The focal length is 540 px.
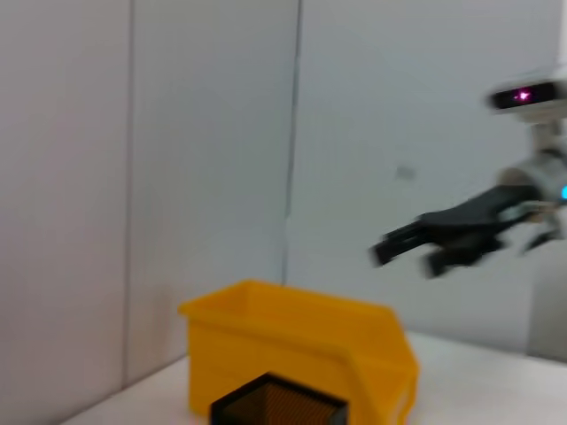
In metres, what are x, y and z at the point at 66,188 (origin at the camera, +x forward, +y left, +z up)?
(0.512, 0.198, 0.025)

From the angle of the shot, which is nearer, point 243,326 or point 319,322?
point 243,326

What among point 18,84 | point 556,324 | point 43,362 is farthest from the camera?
point 556,324

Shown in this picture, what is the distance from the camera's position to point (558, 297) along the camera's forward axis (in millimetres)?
2448

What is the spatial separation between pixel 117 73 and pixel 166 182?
140mm

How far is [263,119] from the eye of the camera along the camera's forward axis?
82.8 centimetres

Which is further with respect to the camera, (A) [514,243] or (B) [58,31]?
(A) [514,243]

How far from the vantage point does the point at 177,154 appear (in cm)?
65.1

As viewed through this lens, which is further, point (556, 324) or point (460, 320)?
point (556, 324)

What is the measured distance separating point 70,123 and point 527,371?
64.5 centimetres

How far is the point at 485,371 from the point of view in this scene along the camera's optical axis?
723 millimetres

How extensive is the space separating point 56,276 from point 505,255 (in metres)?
0.63

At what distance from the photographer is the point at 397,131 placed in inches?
33.78

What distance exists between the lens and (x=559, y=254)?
2.43m

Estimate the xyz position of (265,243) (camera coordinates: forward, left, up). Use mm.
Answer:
(880, 20, -48)

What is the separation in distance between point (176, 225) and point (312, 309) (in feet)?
0.64

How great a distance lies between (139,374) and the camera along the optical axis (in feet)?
2.09

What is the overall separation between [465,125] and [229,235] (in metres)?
0.39

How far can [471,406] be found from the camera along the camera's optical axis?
2.040 feet

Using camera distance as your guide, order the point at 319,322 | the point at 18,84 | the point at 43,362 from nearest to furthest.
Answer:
the point at 18,84
the point at 43,362
the point at 319,322

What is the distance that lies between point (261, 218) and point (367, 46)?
320mm

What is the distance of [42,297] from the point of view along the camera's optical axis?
501mm

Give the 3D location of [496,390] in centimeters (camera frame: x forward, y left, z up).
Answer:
(66.6, -26.7, -21.5)
